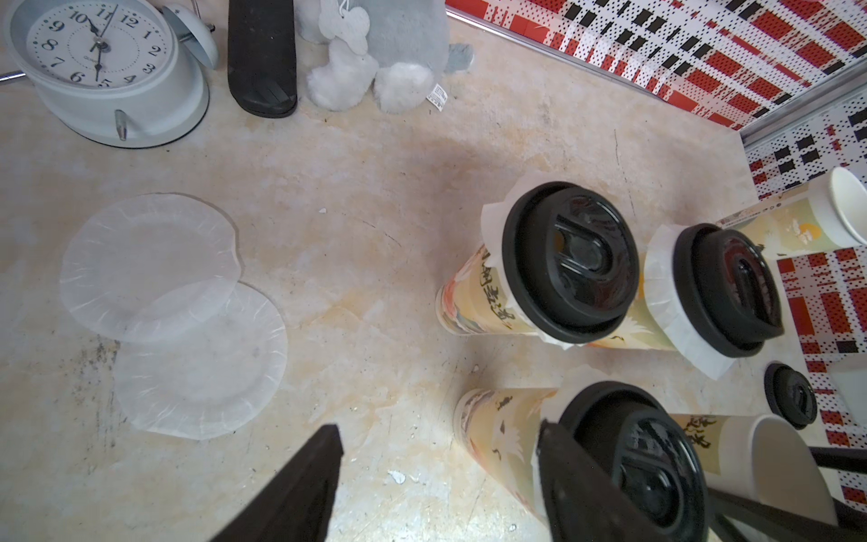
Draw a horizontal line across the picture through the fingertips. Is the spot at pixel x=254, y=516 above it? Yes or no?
No.
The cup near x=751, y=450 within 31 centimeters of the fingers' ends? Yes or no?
Yes
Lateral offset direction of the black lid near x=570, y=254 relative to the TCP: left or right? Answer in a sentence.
Relative to the gripper, the black lid near x=570, y=254 is on the right.
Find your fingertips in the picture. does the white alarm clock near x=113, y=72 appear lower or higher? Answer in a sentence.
In the picture, the white alarm clock near x=113, y=72 appears higher than the fingertips.
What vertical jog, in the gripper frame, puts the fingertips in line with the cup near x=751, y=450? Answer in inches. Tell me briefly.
Move 3.9 inches down.
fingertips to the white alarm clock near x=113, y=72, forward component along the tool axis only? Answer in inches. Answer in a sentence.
Along where the gripper points, the separation between its tips and the white alarm clock near x=113, y=72 is 8.6 inches.
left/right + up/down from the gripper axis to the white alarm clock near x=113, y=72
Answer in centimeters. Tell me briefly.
Move 25.8 centimeters to the left and 10.8 centimeters up.
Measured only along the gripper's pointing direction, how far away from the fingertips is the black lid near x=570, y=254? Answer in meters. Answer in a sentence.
The forward offset of the black lid near x=570, y=254 from the gripper's fingertips along the gripper's axis is 0.087 meters.
